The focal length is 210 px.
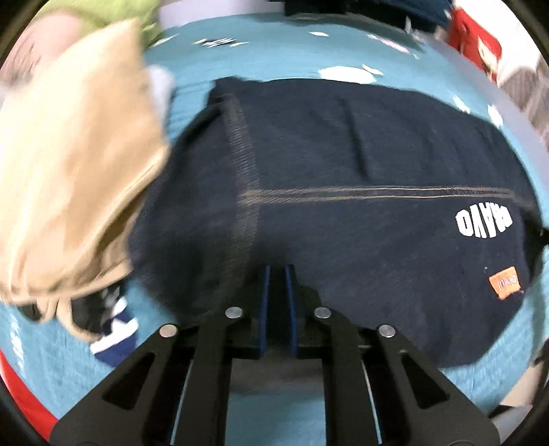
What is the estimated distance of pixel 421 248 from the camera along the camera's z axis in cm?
14.0

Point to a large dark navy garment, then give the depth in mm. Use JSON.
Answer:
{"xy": [360, 178], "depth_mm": 158}

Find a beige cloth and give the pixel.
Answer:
[69, 164]

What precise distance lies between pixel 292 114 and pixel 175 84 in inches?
9.99

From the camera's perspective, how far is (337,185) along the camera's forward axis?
0.507 feet

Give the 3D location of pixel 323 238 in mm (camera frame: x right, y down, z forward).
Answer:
(33, 12, 140)

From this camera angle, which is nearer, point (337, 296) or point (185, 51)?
point (337, 296)

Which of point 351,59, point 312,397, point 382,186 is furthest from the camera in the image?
point 351,59

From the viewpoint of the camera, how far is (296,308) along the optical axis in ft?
0.265

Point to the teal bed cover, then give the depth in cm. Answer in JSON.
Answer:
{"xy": [274, 58], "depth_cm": 31.5}

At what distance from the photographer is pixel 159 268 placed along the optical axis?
127 mm

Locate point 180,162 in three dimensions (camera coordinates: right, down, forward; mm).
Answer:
(-79, -49, 159)

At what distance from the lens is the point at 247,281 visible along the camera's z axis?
0.132 m

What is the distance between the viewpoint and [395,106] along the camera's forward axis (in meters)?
0.198

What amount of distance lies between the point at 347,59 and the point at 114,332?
0.562 metres

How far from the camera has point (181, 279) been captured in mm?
130

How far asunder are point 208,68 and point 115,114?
0.275 metres

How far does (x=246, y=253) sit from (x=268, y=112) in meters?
0.136

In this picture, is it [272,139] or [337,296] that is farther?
[272,139]

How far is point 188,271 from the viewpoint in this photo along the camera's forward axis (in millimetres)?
132
